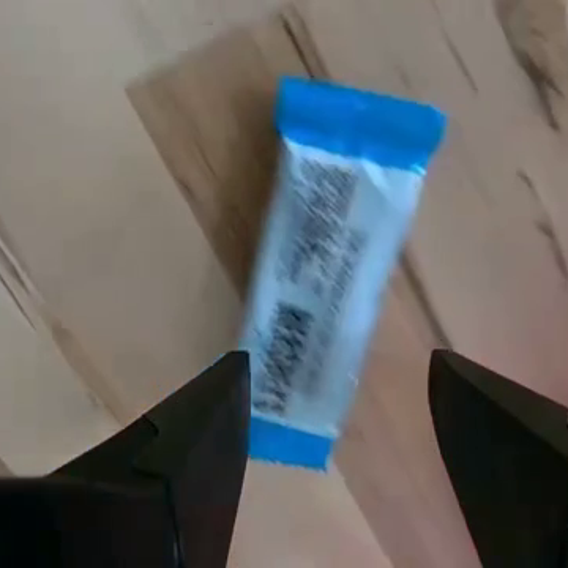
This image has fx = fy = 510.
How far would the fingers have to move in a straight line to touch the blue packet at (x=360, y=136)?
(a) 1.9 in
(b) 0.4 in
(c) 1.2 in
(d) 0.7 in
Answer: a
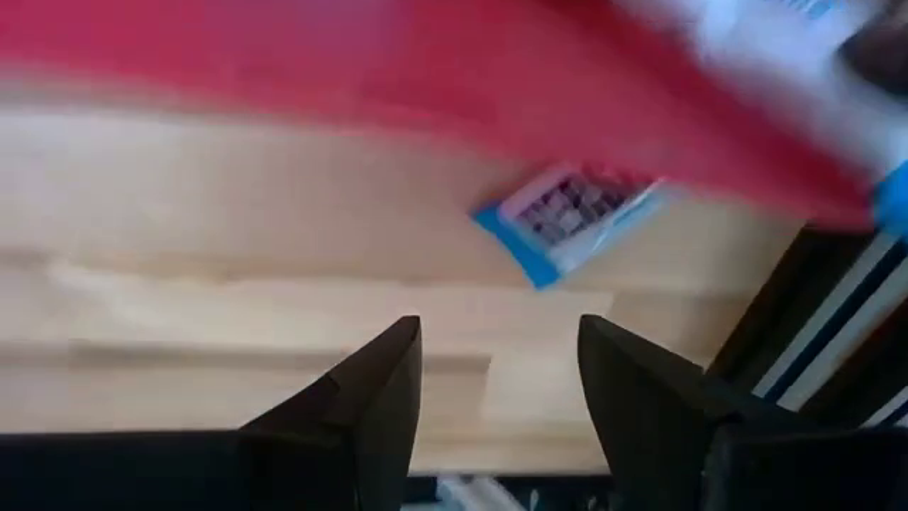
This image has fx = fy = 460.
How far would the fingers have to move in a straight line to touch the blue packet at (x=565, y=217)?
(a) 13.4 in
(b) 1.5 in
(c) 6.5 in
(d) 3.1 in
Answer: b
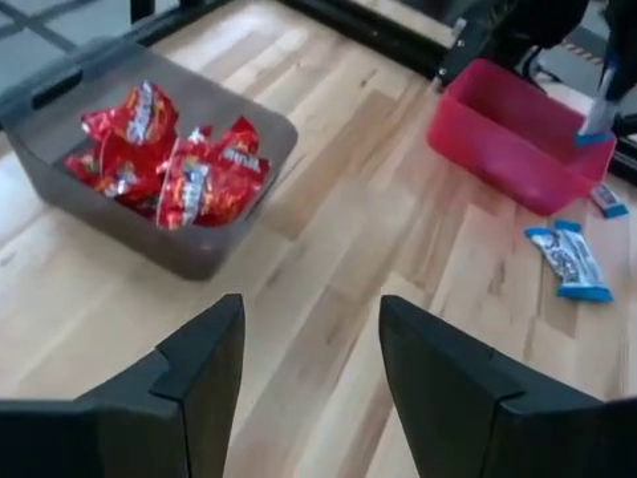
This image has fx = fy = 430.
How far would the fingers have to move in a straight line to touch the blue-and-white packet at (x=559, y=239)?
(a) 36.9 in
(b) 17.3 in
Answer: b
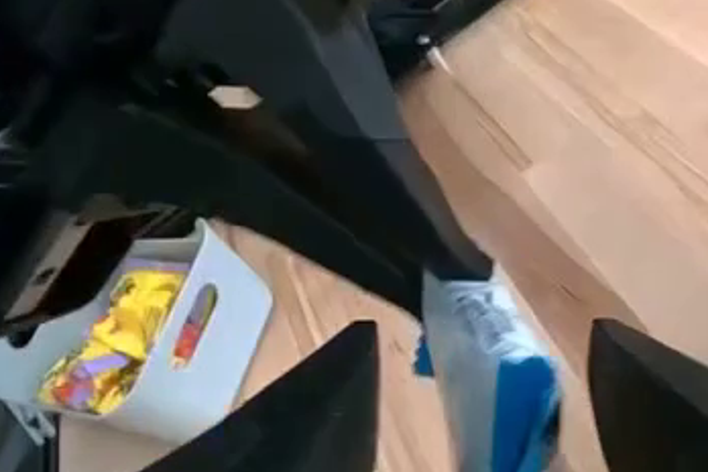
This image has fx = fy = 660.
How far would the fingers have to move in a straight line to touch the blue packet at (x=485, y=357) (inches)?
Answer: 0.6 in.
